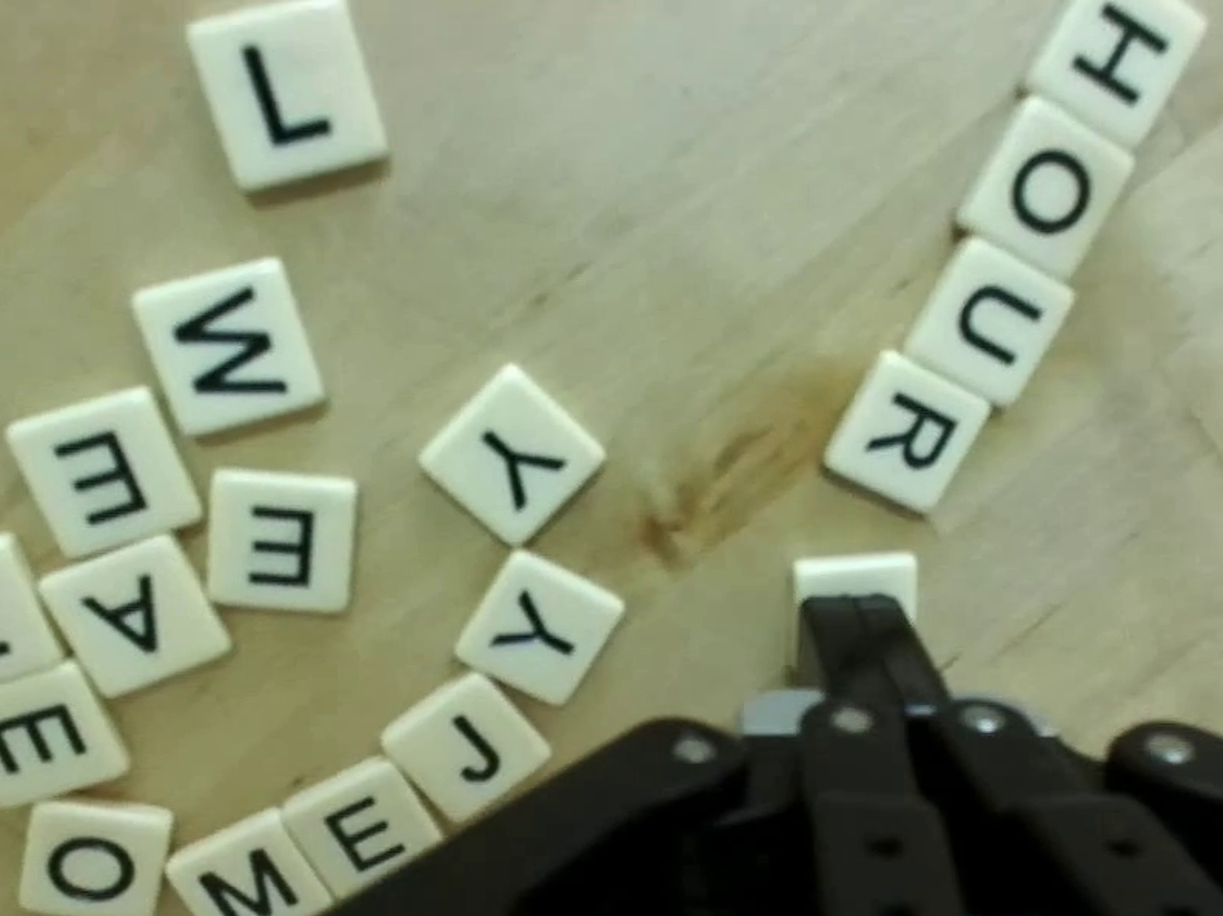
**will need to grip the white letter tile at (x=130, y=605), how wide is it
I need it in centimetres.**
About 1.9cm

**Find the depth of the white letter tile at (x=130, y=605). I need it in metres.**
About 0.152m

